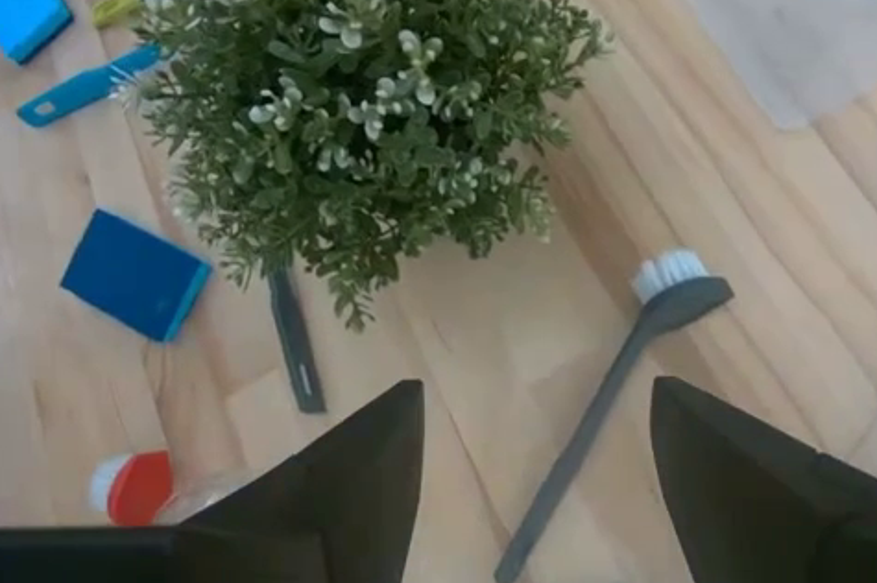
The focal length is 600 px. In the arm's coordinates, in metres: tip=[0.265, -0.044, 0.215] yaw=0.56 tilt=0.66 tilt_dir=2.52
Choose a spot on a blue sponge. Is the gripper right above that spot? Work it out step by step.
Blue sponge: pixel (132, 272)
Spot straight below the gripper: (623, 433)
Offset right in the image ≈ -0.327 m
Offset up in the image ≈ 0.108 m
Image right, in the arm's axes = (cos(yaw), sin(yaw)) = (cos(0.56), sin(0.56)) = (0.847, 0.531)
Image up, in the arm's axes = (-sin(yaw), cos(yaw)) = (-0.531, 0.847)
Move = offset right × image right + offset up × image up = -0.327 × (0.847, 0.531) + 0.108 × (-0.531, 0.847) = (-0.334, -0.082) m
New position = tip + move = (0.265, -0.044) + (-0.334, -0.082) = (-0.069, -0.126) m
Length of the move = √((-0.334)² + (-0.082)²) = 0.344 m
Lined up (within 0.02 m)? 0.344 ≥ 0.02, so no
